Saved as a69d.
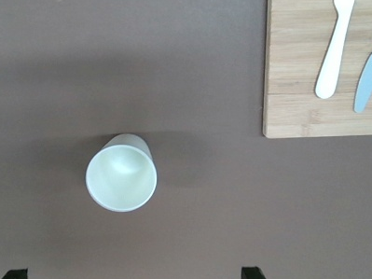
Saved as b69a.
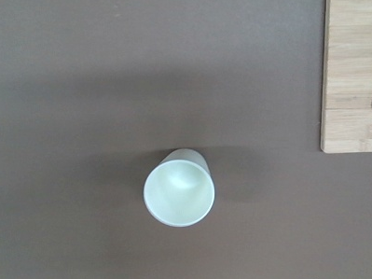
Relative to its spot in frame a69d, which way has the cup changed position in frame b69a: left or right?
right
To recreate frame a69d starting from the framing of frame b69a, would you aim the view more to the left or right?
right
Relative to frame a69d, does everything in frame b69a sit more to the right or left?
right
